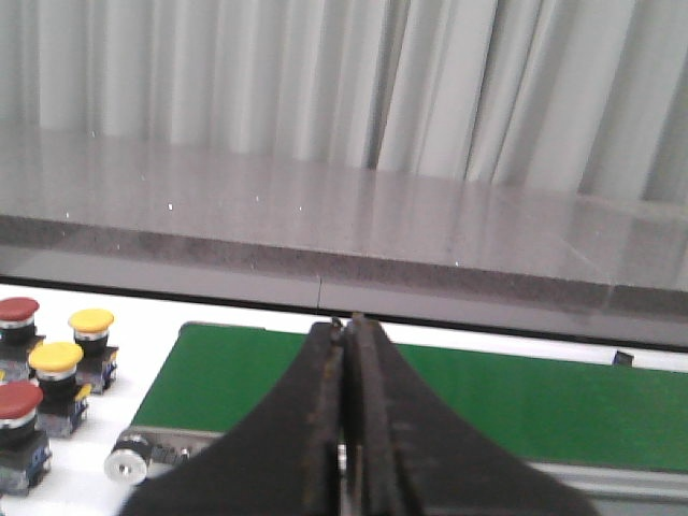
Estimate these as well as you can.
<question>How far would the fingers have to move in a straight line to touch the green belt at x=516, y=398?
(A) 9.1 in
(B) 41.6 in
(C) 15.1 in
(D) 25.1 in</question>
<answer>(C)</answer>
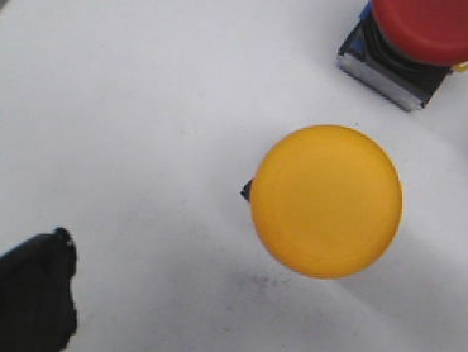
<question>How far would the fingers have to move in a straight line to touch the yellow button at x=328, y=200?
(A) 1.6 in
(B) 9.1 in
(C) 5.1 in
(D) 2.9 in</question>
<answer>(A)</answer>
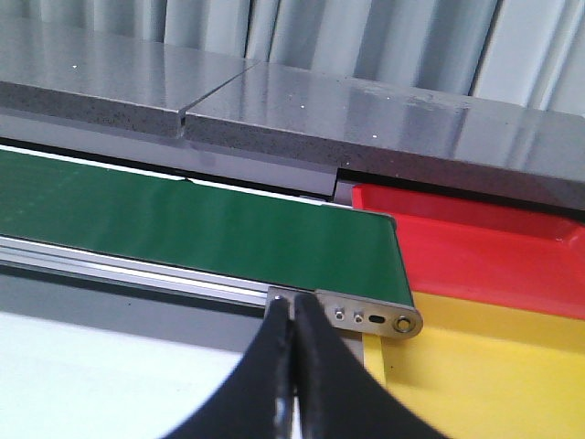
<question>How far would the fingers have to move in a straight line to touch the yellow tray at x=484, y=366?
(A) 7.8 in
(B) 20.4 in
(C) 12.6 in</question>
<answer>(C)</answer>
